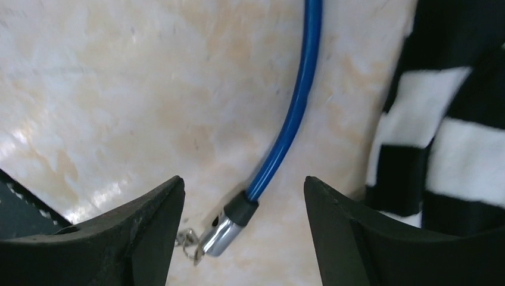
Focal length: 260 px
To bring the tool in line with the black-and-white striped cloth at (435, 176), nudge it right.
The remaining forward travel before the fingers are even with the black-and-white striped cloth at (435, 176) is 1 inch.
